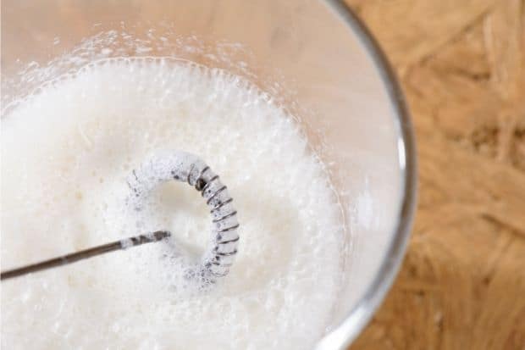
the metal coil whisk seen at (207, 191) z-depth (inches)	8.0
